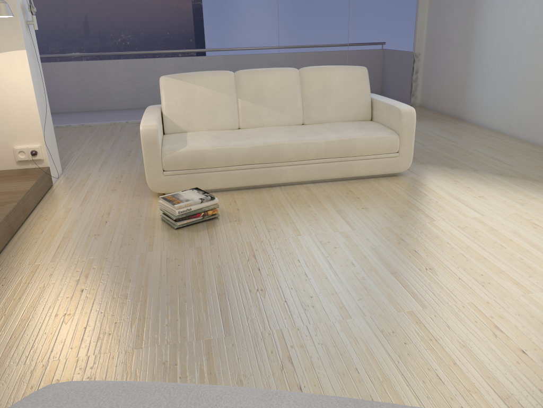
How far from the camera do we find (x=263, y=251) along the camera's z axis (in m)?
2.72

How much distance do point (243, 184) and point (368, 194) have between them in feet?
3.17

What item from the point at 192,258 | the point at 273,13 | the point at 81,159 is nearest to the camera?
the point at 192,258

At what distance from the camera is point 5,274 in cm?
253

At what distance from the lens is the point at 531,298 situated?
219cm

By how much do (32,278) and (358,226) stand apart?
1909mm

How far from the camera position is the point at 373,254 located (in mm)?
2637

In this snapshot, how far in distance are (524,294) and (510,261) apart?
339 millimetres

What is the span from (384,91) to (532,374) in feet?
18.9

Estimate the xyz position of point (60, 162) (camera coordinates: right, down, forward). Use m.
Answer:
(-1.91, -0.38, 4.25)

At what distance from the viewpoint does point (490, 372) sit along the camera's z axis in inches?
68.4

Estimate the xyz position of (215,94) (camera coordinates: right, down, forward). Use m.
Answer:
(-0.48, -0.93, 4.01)

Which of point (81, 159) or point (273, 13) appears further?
point (273, 13)

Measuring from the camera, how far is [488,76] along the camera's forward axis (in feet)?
17.9

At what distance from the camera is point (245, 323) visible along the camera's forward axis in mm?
2060

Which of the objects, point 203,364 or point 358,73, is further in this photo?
point 358,73

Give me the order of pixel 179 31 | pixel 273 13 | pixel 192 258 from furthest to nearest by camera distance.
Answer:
1. pixel 179 31
2. pixel 273 13
3. pixel 192 258

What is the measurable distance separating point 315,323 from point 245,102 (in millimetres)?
2481

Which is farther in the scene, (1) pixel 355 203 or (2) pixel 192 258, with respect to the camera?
(1) pixel 355 203

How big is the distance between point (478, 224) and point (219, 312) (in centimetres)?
180

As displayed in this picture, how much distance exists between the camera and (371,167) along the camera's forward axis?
3.85 m

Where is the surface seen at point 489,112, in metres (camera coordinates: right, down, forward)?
(2.55, -1.06, 5.49)

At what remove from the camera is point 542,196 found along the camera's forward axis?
3.41 metres
